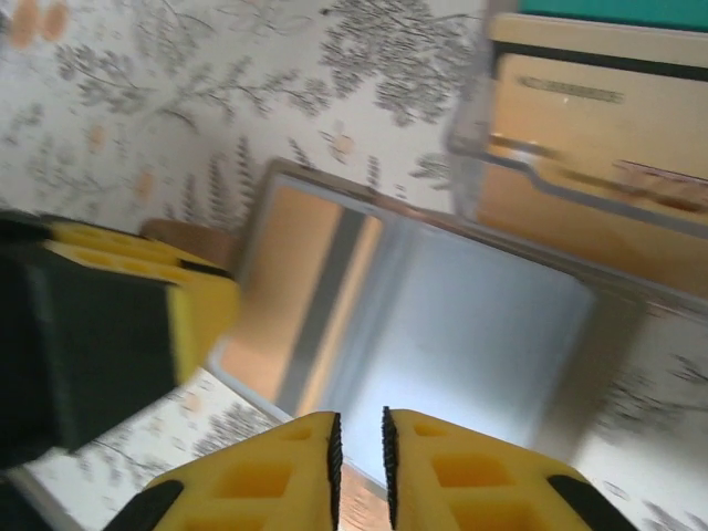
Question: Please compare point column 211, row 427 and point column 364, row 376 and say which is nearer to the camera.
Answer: Point column 364, row 376 is nearer the lens.

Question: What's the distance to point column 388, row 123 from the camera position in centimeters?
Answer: The camera is 17.5 cm from point column 388, row 123.

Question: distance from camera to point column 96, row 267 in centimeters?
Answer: Approximately 12.3 cm.

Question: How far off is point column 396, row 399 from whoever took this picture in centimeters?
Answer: It's about 15.6 cm away.

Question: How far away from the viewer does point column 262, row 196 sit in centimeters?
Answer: Around 20.1 cm.

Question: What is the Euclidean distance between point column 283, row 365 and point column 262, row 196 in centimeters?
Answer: approx 7.8 cm

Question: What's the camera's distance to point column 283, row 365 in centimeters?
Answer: 17.9 cm, roughly.

